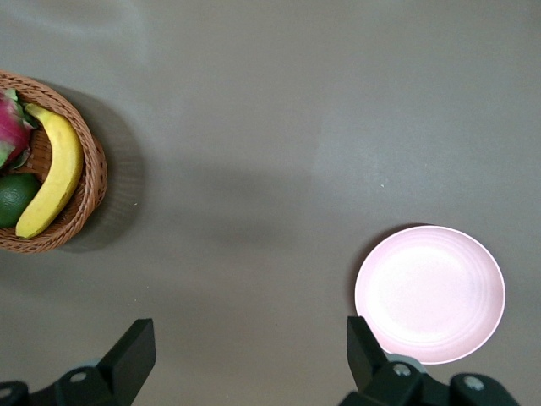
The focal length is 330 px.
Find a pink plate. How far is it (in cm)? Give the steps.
Location: (431, 289)
Endpoints: (390, 236), (473, 351)
Apparent size = sqrt((473 - 390)^2 + (351 - 236)^2) = 142 px
Real size ≈ 19.6 cm
Depth = focal length * real size / apparent size = 330 * 19.6 / 142 = 45.5 cm
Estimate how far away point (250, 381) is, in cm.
51.9
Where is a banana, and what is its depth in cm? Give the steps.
Location: (57, 189)
Endpoints: (46, 227), (56, 113)
Apparent size = sqrt((56 - 46)^2 + (227 - 113)^2) = 114 px
Real size ≈ 16.6 cm
Depth = focal length * real size / apparent size = 330 * 16.6 / 114 = 48.1 cm
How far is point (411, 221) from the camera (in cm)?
46.4
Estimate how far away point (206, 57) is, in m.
0.477
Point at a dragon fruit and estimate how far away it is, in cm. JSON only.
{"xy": [18, 124], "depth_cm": 45.3}
